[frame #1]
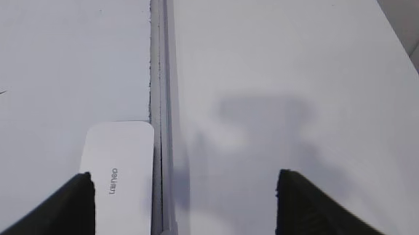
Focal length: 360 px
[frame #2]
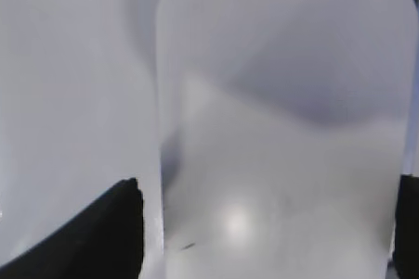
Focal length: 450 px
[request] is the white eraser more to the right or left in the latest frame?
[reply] right
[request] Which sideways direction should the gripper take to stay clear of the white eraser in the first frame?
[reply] right
